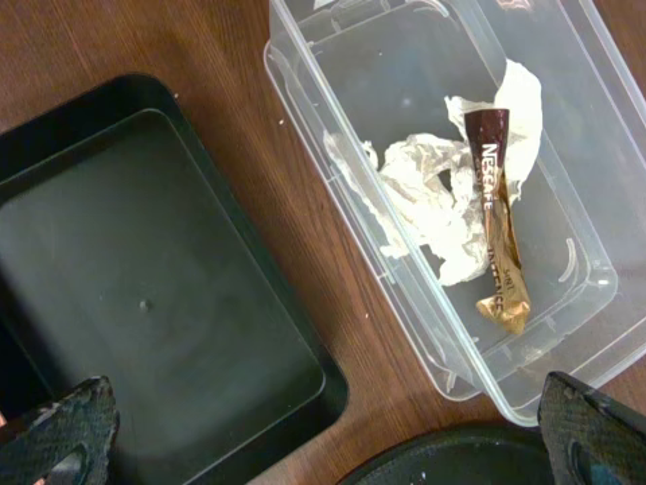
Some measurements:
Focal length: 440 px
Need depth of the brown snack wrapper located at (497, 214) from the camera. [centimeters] 32.8
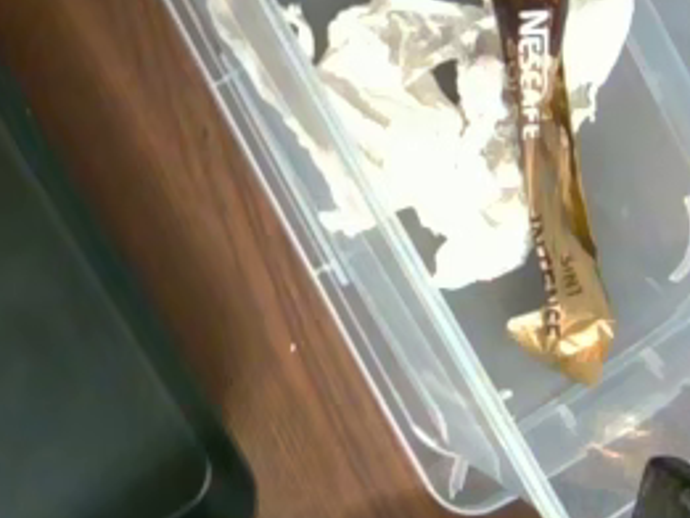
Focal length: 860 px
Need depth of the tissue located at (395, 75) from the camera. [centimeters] 34.0
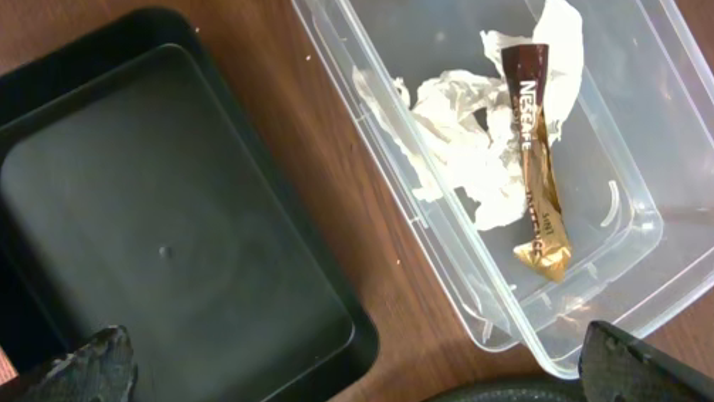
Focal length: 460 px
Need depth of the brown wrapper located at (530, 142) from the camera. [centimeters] 32.6
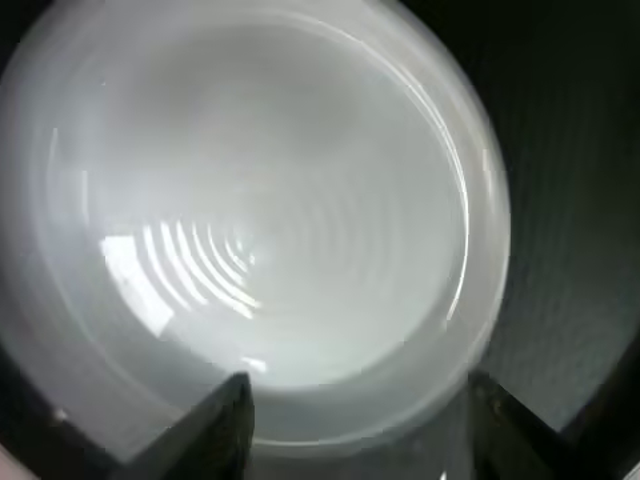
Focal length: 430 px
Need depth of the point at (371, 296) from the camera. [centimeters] 16.6
